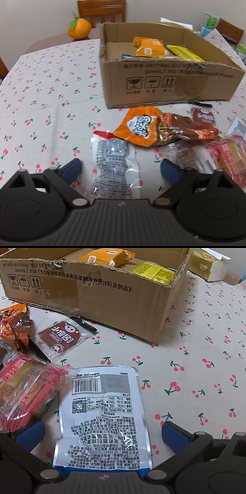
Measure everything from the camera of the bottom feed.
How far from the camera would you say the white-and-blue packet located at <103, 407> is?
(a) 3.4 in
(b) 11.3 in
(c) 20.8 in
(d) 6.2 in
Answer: (d)
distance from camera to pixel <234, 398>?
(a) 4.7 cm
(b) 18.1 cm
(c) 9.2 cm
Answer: (b)
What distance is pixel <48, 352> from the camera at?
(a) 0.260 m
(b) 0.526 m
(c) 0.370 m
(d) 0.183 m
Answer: (d)
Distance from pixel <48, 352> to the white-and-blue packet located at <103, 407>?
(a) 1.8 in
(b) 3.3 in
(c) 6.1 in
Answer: (b)
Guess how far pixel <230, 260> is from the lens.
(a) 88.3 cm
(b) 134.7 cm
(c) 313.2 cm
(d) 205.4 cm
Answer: (a)
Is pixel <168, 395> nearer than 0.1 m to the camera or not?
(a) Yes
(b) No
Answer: (b)
